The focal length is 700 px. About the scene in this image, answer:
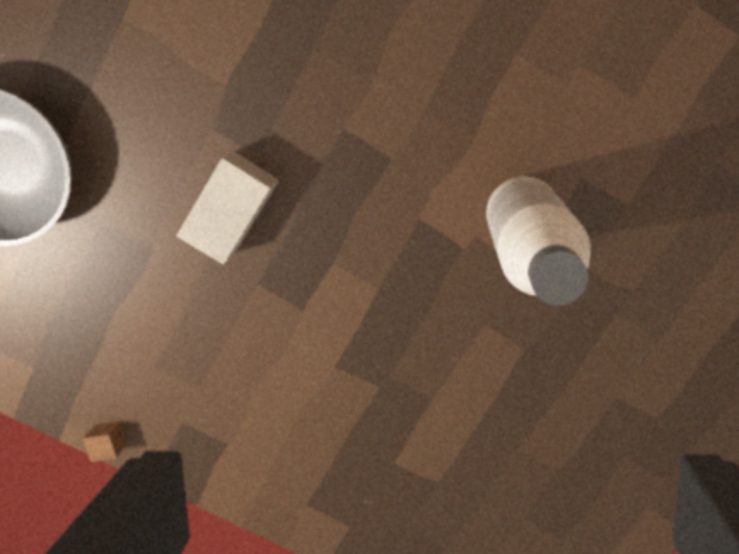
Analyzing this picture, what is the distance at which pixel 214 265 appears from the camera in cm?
53.7

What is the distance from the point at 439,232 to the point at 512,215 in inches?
4.15

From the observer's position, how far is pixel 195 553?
5.080 feet

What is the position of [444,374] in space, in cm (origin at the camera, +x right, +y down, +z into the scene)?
(5.9, 7.6, 55.1)

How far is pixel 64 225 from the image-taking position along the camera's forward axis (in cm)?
53.7

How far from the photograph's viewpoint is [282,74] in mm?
488

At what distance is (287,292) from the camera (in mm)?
540

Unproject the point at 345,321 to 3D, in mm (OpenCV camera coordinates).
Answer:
(-18, 34, 543)

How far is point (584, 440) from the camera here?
560mm

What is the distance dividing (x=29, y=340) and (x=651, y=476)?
508mm

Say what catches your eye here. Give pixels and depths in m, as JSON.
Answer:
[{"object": "bottle", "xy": [538, 241], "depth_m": 0.380}, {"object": "block", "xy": [227, 207], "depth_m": 0.490}]

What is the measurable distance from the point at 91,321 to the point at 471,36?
1.171 ft

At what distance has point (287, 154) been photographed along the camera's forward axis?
19.90 inches

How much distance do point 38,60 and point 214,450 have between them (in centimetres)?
32.2

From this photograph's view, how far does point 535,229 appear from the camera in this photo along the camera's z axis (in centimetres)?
38.8
